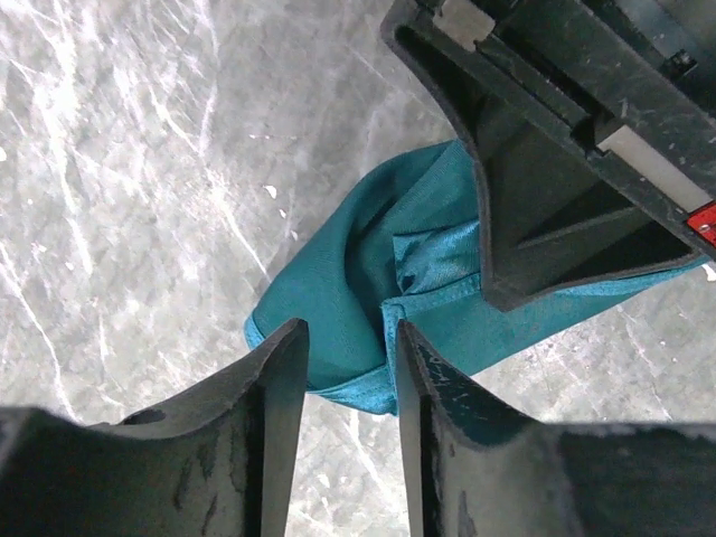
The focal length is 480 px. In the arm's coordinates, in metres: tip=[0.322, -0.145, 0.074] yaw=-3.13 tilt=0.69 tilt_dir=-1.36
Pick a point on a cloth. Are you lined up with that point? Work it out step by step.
Cloth: pixel (386, 267)
Going straight down, the gripper lands at: (374, 289)
Gap right in the picture ≈ 0.004 m
Gap up in the picture ≈ 0.008 m
Picture right, in the arm's axes = (cos(yaw), sin(yaw)) = (cos(-3.13), sin(-3.13)) = (-1.000, -0.012)
Picture up, in the arm's axes = (-sin(yaw), cos(yaw)) = (0.012, -1.000)
Move = gap right × picture right + gap up × picture up = 0.004 × (-1.000, -0.012) + 0.008 × (0.012, -1.000) = (-0.004, -0.008) m
Goal = tip + move = (0.322, -0.145) + (-0.004, -0.008) = (0.318, -0.153) m
Length of the move = √((-0.004)² + (-0.008)²) = 0.009 m
Lined up (within 0.02 m)? 0.009 < 0.02, so yes
